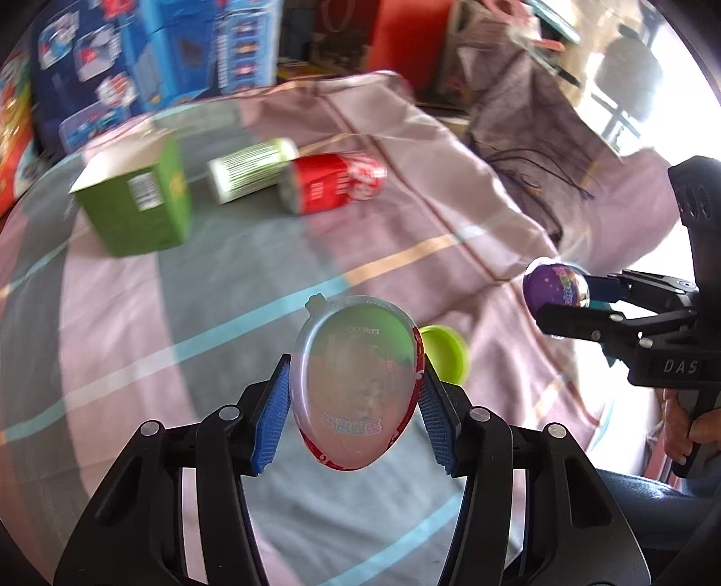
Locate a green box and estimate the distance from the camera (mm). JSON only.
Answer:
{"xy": [140, 199], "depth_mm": 168}

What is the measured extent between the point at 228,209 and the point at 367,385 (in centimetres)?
24.2

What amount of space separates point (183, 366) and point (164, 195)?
0.138 metres

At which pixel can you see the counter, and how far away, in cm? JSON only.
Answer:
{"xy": [225, 271], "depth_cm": 22.4}

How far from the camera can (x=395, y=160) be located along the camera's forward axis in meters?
0.337

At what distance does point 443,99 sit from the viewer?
22.69 inches

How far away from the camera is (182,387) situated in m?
0.166

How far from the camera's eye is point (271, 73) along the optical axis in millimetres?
349

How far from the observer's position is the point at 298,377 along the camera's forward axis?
0.348 ft

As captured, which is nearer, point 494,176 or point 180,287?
point 180,287

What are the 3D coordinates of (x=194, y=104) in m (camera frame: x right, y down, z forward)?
(-0.255, -0.306, 0.317)

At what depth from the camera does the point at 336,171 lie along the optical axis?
0.807 ft

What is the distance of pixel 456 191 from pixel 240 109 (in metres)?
0.369

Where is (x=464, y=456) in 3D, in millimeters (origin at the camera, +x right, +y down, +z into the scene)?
(31, 45, 62)

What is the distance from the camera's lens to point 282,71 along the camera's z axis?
0.524 metres

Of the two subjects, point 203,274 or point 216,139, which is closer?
point 203,274

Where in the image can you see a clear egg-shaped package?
(356, 383)

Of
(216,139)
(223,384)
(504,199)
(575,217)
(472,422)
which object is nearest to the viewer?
(472,422)

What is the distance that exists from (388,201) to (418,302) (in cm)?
13.2

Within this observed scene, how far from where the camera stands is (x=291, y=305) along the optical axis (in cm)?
21.9
